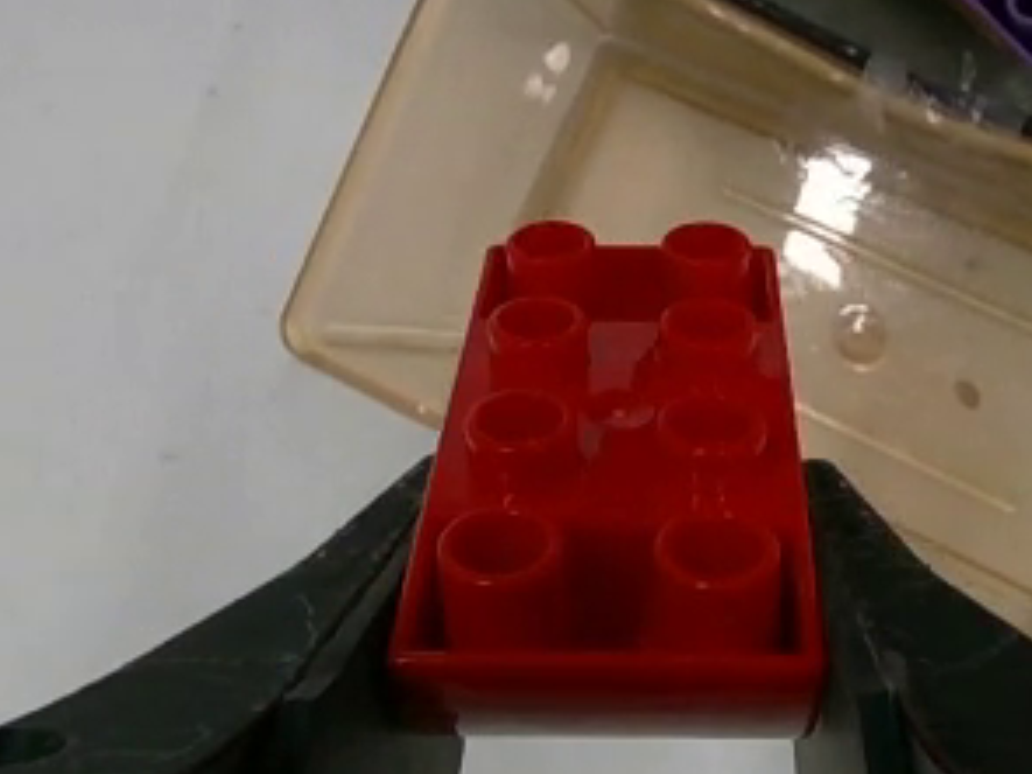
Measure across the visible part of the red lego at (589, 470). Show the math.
Physical size: about 3.2 cm
Edges: (434, 465), (801, 477)
Size in pixels = sqrt((801 - 434)^2 + (477 - 465)^2) = 367 px
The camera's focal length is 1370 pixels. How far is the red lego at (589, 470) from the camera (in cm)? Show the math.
Depth = focal length * physical size / size in pixels = 1370 * 3.2 / 367 = 11.9 cm
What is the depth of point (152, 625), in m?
0.301
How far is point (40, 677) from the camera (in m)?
0.308
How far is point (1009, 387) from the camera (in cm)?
25.5
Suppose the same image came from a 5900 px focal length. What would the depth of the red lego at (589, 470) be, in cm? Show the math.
Depth = focal length * physical size / size in pixels = 5900 * 3.2 / 367 = 51.4 cm
